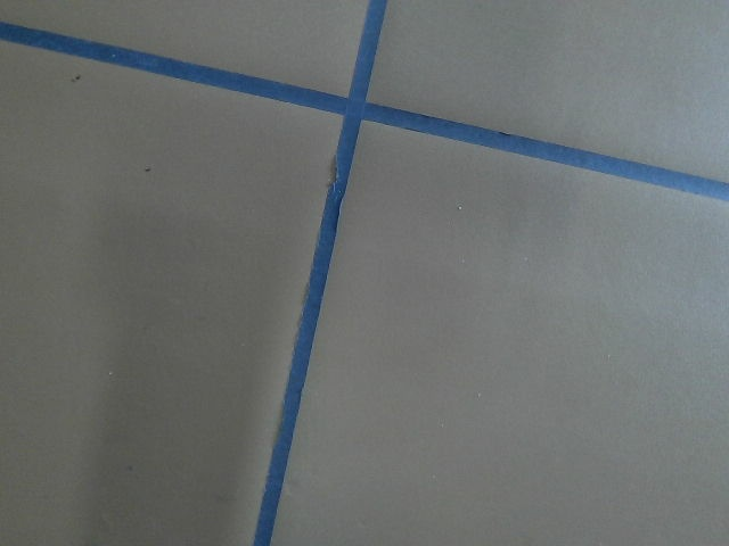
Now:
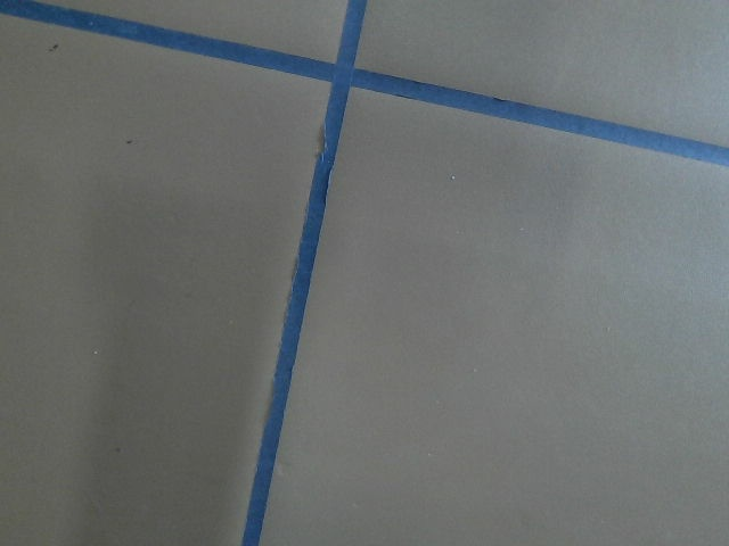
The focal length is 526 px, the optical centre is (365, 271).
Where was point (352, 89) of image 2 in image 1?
[363, 122]
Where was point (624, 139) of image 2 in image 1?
[625, 173]
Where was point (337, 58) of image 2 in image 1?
[350, 93]
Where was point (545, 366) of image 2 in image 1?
[547, 392]
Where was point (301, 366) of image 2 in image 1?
[310, 389]
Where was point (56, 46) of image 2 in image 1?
[78, 76]
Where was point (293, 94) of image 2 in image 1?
[306, 127]
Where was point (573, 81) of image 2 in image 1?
[576, 117]
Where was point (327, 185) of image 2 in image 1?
[338, 214]
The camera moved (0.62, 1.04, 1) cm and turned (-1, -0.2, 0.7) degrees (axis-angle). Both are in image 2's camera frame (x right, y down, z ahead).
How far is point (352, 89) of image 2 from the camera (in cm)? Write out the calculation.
In image 1: (363, 122)
Lens distortion: small
Corrected for the turn = (363, 122) rotated by (1, 0.2, -0.7) degrees = (363, 112)
Disparity in y = 112 - 89 = 23 px
Pixels from centre = 112 - 271 = -159 px
Depth = (focal length · move down - pixels from centre · move ahead) / disparity = (526 · 1.04 - (-159) · 1) / 23 = (547.04 - (-159)) / 23 = 706.04 / 23 = 30.7 cm
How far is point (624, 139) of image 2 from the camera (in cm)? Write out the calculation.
In image 1: (625, 173)
Lens distortion: small
Corrected for the turn = (625, 173) rotated by (1, 0.2, -0.7) degrees = (627, 160)
Disparity in y = 160 - 139 = 21 px
Pixels from centre = 160 - 271 = -111 px
Depth = (focal length · move down - pixels from centre · move ahead) / disparity = (526 · 1.04 - (-111) · 1) / 21 = (547.04 - (-111)) / 21 = 658.04 / 21 = 31.3 cm
